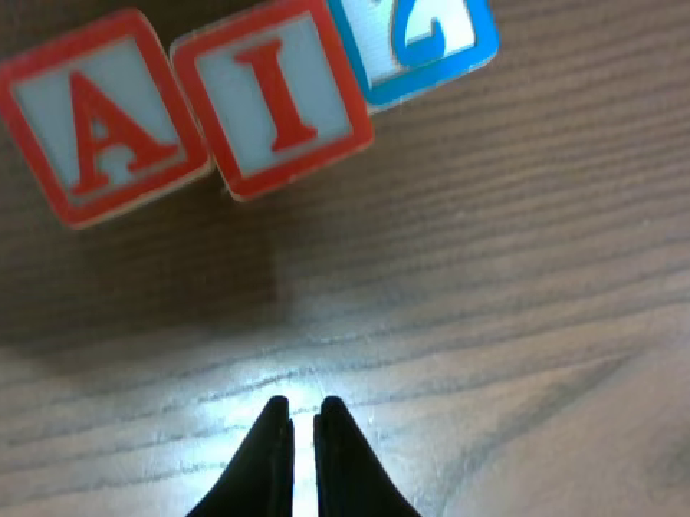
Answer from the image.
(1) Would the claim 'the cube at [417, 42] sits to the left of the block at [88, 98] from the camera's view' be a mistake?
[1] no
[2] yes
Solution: [2] yes
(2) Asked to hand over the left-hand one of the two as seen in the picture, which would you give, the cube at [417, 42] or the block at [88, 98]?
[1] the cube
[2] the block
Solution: [2] the block
